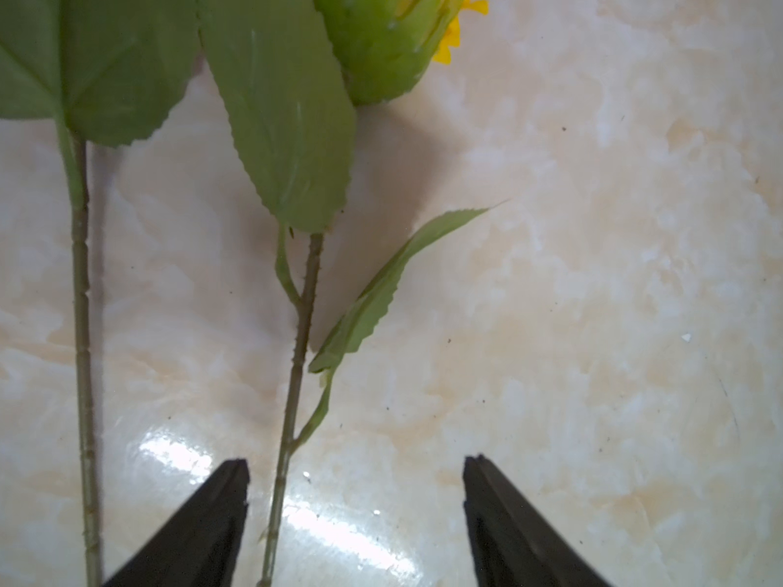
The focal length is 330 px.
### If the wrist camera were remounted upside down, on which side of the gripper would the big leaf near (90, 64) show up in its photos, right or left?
Right

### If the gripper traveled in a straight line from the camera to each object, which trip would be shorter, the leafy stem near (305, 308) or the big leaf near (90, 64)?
The big leaf

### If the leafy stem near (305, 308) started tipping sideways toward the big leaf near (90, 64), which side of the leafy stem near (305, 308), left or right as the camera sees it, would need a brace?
Left

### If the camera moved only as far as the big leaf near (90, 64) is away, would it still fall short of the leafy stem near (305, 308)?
Yes

